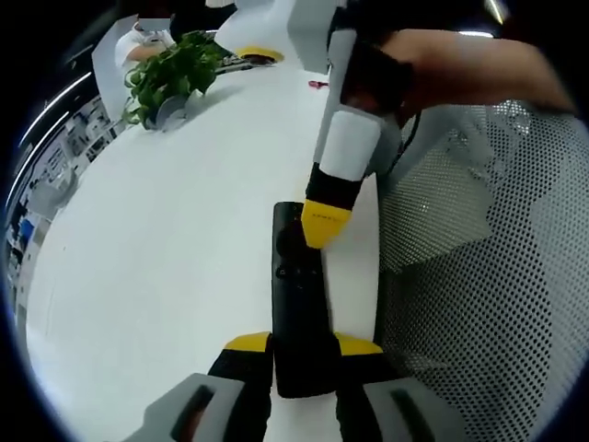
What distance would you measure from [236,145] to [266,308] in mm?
251

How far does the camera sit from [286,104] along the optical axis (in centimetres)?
37.4

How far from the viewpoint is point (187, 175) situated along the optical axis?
0.234 m

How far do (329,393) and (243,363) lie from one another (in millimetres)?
71

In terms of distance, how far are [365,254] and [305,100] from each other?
0.416m

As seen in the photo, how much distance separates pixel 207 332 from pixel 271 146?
247 millimetres

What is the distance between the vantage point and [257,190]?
20.8cm

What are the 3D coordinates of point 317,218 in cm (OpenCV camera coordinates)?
(0.7, -1.0, 11.4)

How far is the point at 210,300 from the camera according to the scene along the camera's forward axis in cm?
14.0

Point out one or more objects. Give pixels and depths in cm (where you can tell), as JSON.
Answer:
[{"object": "potted plant", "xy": [170, 78]}, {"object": "mesh chair", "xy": [479, 276]}, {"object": "black remote control", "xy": [299, 295], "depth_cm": 12.6}, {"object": "white table", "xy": [166, 239], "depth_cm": 17.3}]

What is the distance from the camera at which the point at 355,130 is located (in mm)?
64

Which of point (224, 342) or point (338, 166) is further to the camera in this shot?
point (224, 342)

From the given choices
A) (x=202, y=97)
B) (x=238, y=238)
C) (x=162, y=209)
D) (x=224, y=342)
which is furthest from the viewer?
(x=202, y=97)

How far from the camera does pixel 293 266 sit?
14.3 cm

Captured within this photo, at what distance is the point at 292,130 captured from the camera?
290mm

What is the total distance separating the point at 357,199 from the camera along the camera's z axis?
19.5cm

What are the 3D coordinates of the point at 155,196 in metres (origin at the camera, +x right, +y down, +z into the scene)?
(-0.215, -0.057, 0.215)

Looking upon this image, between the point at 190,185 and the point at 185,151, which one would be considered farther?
the point at 185,151
